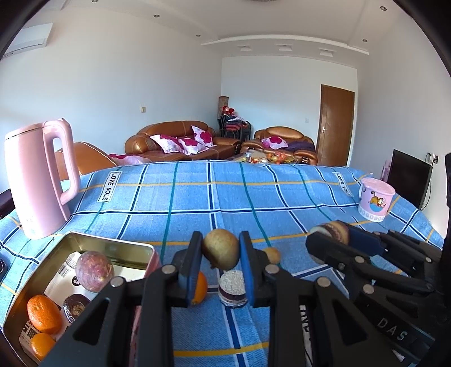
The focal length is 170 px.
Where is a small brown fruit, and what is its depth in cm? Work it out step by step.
Position in the image: (220, 245)
Edge pixels: (220, 228), (220, 269)
Size in the image = 269 - 228 = 41 px
Physical size ≈ 2.7 cm
Depth = focal length × physical size / size in the image = 170 × 2.7 / 41 = 11.2 cm
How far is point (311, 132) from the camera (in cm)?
354.1
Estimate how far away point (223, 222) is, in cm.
28.9
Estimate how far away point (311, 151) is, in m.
3.098
